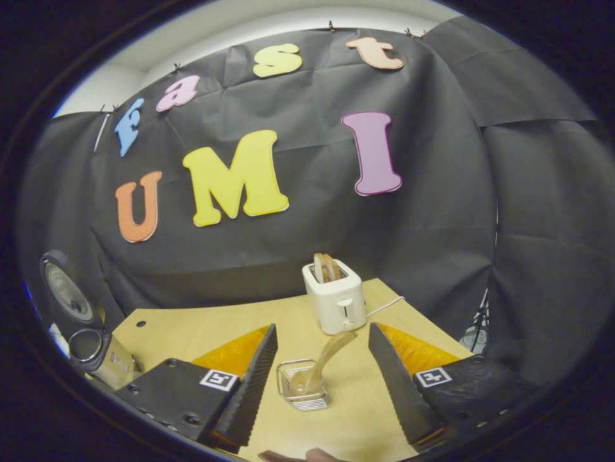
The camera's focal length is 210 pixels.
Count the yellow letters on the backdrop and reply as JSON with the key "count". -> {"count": 2}
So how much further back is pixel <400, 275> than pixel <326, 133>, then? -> About 3.8 inches
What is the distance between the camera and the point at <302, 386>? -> About 9.4 inches
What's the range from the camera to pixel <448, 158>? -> About 22.7 inches
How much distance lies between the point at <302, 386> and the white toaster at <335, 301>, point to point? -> About 9.5 inches
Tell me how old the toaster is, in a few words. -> Can't tell from the photo.
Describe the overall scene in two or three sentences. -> A wide fisheye view shows a light wooden table with a white toaster holding bread, a small wire rack with a wooden utensil, and a metallic container at the left. Two black gripper fingers with orange parts reach in from the bottom. Behind the table, dark fabric is hung as a backdrop with large colourful letters on it.
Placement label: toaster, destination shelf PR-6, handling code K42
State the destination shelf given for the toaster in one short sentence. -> The toaster should go to shelf PR-6.
